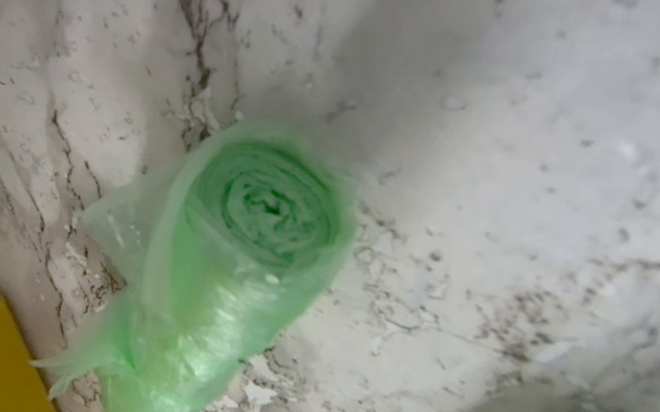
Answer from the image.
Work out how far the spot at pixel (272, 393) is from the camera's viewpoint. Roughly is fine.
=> 7 inches.
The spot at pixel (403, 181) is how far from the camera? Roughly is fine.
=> 5 inches.
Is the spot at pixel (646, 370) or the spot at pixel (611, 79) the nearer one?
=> The spot at pixel (611, 79).
